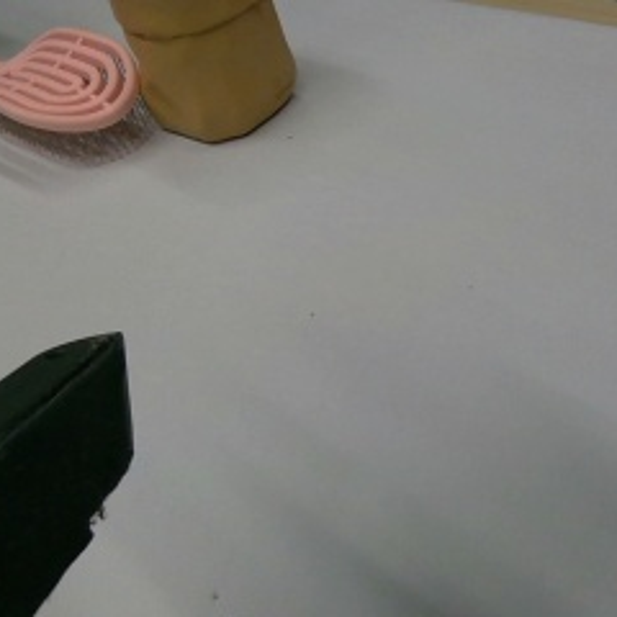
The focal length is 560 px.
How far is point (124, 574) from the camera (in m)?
0.155
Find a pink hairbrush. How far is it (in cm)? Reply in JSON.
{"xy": [57, 98], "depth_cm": 28.5}
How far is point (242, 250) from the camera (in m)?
0.240
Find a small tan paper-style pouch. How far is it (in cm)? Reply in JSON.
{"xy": [209, 44], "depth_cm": 26.0}
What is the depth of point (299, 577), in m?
0.149
